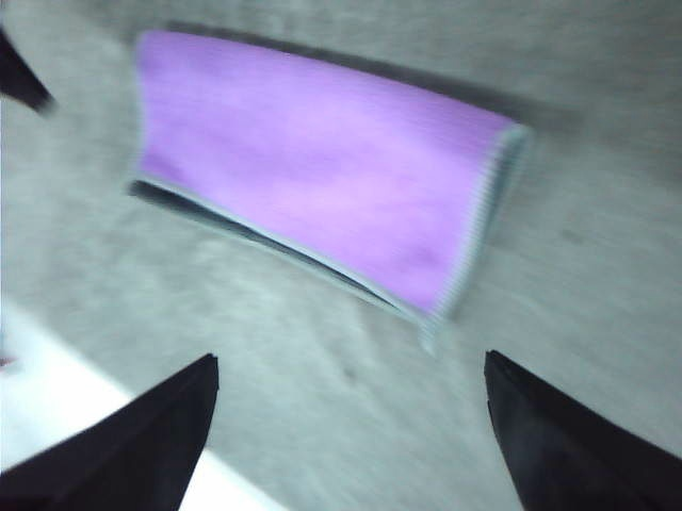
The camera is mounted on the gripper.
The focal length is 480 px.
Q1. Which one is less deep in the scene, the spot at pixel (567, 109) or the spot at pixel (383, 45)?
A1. The spot at pixel (567, 109) is the nearer one.

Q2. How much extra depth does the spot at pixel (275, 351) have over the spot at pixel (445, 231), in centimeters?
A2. Just about 10.3 centimeters.

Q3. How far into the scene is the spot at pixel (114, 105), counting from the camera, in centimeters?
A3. About 36.0 centimeters from the camera.

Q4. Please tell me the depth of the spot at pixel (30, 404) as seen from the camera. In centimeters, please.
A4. 53.9 centimeters.

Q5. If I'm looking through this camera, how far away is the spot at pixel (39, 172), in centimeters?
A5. 43.4 centimeters from the camera.

